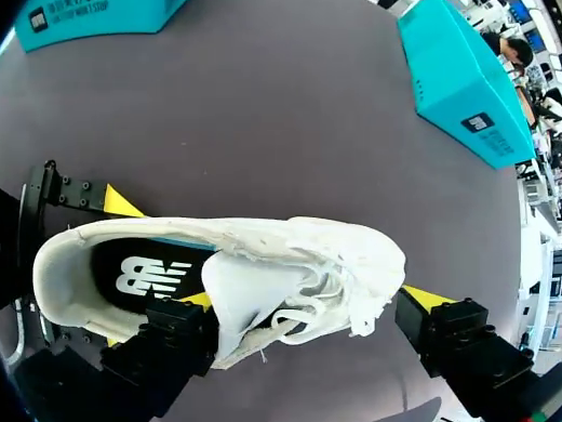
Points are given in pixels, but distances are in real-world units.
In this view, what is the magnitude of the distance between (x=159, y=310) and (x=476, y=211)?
51.1 cm

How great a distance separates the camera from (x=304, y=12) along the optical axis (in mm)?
262

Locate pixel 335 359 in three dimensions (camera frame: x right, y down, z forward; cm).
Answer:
(5.5, 17.1, 21.5)

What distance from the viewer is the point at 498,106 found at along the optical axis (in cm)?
20.1

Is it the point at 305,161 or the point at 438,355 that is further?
the point at 305,161

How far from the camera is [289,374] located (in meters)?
0.20

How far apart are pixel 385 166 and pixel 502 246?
1.552 ft

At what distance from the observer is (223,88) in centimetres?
21.4

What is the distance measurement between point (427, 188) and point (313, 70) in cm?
23.5

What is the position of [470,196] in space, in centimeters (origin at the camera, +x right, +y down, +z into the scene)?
(36.9, -2.8, 33.2)

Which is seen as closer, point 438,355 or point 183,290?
point 438,355

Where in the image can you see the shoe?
(228, 266)

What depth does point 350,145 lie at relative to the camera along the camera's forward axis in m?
0.25

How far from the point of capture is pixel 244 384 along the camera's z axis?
18.3 centimetres

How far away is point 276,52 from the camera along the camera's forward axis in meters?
0.24

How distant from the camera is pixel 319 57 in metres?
0.26

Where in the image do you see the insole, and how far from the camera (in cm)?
[135,279], 13.6 cm

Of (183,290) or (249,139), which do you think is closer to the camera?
(183,290)

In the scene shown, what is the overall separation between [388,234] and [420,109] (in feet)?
0.72
